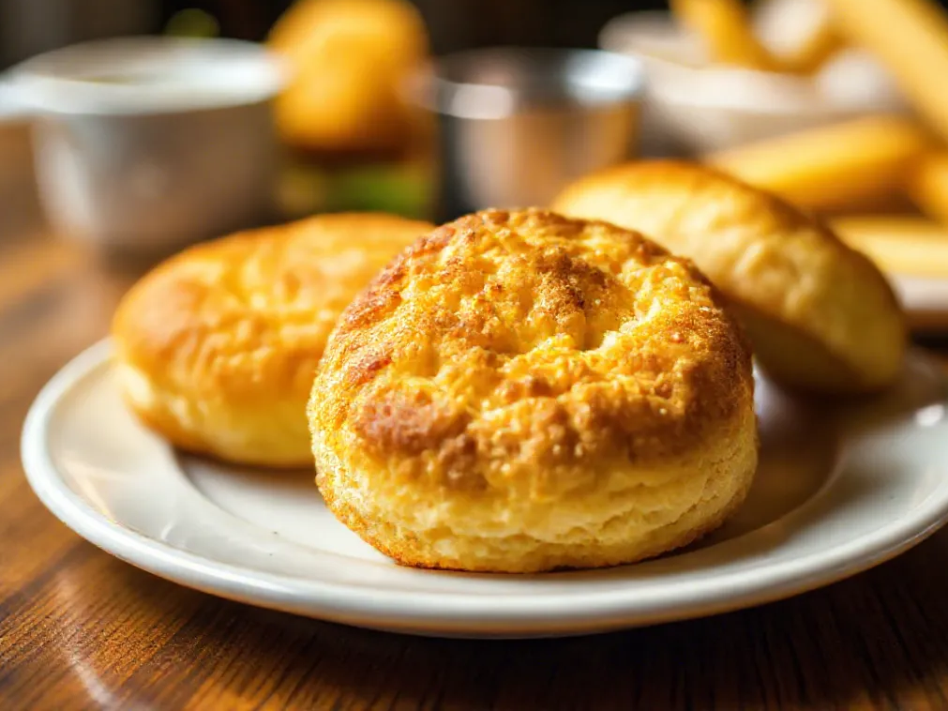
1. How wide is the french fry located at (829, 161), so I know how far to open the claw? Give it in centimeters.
Around 2.2 cm
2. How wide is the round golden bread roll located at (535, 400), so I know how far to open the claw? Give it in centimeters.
Around 7.5 cm
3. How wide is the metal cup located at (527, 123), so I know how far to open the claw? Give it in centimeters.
Around 5.9 cm
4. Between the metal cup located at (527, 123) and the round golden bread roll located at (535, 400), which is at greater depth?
The metal cup
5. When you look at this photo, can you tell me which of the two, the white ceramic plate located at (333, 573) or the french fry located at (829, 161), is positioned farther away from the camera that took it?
The french fry
